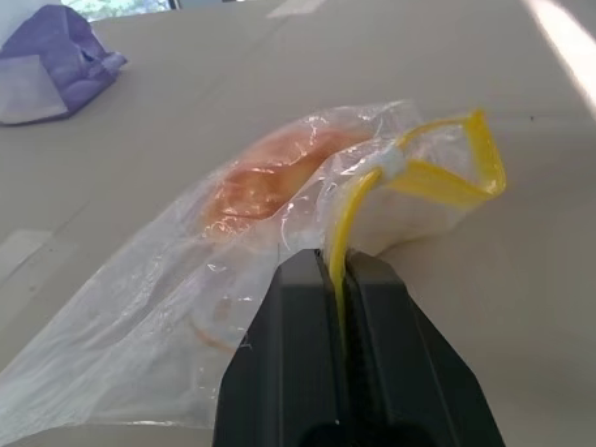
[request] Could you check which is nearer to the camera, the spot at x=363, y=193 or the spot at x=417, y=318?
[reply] The spot at x=417, y=318
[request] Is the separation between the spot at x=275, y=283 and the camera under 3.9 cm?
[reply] No
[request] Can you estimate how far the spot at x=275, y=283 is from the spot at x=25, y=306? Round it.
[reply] Approx. 20 cm
